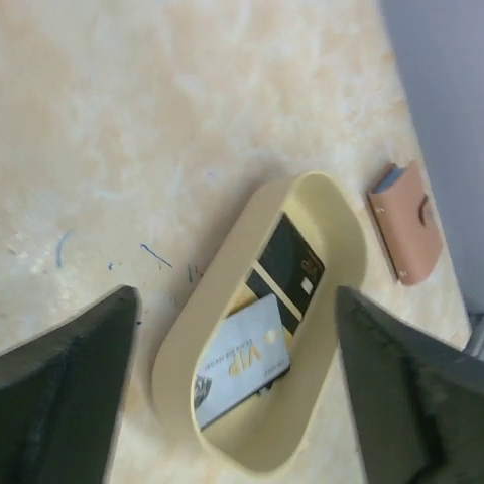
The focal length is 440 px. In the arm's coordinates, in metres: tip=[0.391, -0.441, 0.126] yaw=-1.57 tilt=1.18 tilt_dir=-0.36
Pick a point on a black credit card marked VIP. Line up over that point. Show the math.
Black credit card marked VIP: at (291, 262)
Spot straight below the gripper: (105, 306)
Error right in the picture ≈ 0.137 m
Error up in the picture ≈ 0.035 m
Picture right, in the arm's axes = (cos(yaw), sin(yaw)) = (cos(-1.57), sin(-1.57)) = (0.001, -1.000)
Picture up, in the arm's axes = (-sin(yaw), cos(yaw)) = (1.000, 0.001)
Move = error right · picture right + error up · picture up = 0.137 · (0.001, -1.000) + 0.035 · (1.000, 0.001) = (0.035, -0.137) m
Goal = tip + move = (0.391, -0.441) + (0.035, -0.137) = (0.426, -0.578) m
Length of the move = √(0.035² + (-0.137)²) = 0.141 m
Lined up before the move (within 0.02 m)? 0.141 ≥ 0.02, so no
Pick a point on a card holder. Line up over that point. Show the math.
Card holder: at (398, 197)
Spot straight below the gripper: (105, 306)
Error right in the picture ≈ 0.272 m
Error up in the picture ≈ 0.107 m
Picture right, in the arm's axes = (cos(yaw), sin(yaw)) = (cos(-1.57), sin(-1.57)) = (0.001, -1.000)
Picture up, in the arm's axes = (-sin(yaw), cos(yaw)) = (1.000, 0.001)
Move = error right · picture right + error up · picture up = 0.272 · (0.001, -1.000) + 0.107 · (1.000, 0.001) = (0.107, -0.272) m
Goal = tip + move = (0.391, -0.441) + (0.107, -0.272) = (0.498, -0.713) m
Length of the move = √(0.107² + (-0.272)²) = 0.292 m
Lined up before the move (within 0.02 m)? 0.292 ≥ 0.02, so no
